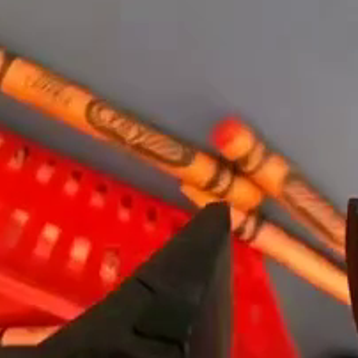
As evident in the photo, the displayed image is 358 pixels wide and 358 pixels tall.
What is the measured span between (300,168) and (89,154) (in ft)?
0.178

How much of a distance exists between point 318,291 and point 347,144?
5.1cm

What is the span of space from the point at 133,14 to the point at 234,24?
0.074ft

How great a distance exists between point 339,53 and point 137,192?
6.3 cm

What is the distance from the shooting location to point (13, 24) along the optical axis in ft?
0.437

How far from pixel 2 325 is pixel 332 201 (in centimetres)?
10.3

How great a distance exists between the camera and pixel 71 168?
149 millimetres

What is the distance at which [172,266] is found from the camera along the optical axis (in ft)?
0.261

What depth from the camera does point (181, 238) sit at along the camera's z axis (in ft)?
0.294

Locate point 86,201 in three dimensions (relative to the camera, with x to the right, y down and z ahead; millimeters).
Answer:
(-22, 5, 141)

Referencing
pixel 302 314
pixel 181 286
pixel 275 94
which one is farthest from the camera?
pixel 302 314

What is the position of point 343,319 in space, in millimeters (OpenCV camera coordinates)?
(50, 43, 175)

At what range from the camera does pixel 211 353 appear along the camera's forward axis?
0.080 metres

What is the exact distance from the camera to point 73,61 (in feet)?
0.448

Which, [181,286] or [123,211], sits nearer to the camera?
[181,286]

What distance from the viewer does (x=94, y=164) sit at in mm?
152

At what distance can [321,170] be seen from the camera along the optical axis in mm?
145

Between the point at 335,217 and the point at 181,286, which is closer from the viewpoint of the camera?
the point at 181,286

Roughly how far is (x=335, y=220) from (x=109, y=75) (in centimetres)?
6.8

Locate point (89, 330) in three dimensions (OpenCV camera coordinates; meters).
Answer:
(-0.009, 0.016, 0.065)

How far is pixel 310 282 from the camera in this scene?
16.7 centimetres

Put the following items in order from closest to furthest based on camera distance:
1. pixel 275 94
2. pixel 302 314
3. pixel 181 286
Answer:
pixel 181 286
pixel 275 94
pixel 302 314

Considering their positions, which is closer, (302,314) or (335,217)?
(335,217)
